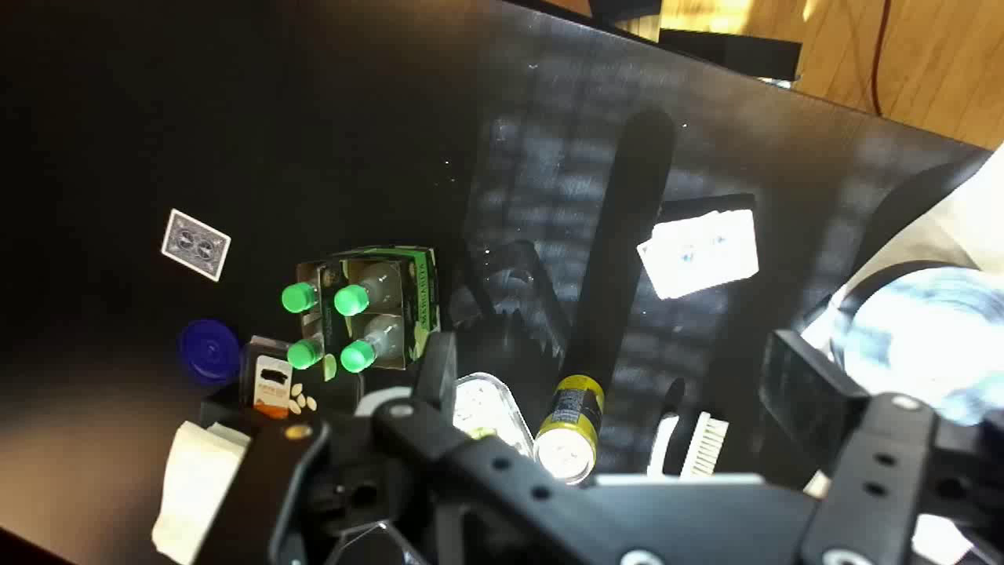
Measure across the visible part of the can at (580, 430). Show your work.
Physical size ≈ 5.1 cm
Edges: (547, 416), (598, 438)
Size in the image = sqrt((598 - 547)^2 + (438 - 416)^2) = 56 px
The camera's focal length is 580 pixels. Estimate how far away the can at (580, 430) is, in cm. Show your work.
Depth = focal length * physical size / size in the image = 580 * 5.1 / 56 = 52.8 cm
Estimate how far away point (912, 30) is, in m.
1.206
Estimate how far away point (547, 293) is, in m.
0.645
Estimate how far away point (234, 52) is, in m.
0.680
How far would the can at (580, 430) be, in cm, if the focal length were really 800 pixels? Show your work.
Depth = focal length * physical size / size in the image = 800 * 5.1 / 56 = 72.9 cm
